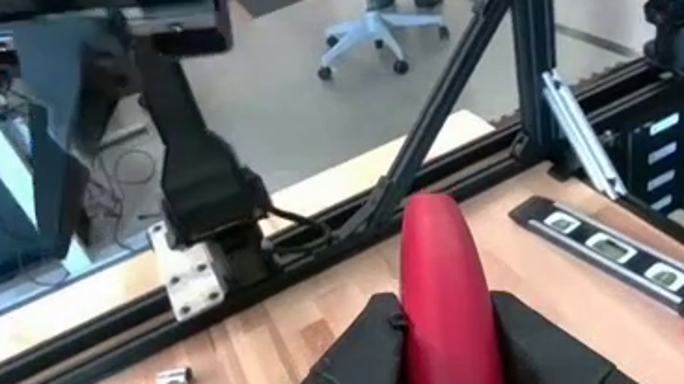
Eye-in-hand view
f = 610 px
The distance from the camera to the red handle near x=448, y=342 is 8.3 cm.
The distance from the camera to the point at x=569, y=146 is 68.1 cm.
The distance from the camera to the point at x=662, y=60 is 74.9 cm.
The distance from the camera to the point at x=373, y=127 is 249.2 cm.
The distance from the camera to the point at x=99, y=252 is 226.0 cm.
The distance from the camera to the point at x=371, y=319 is 9.2 cm.
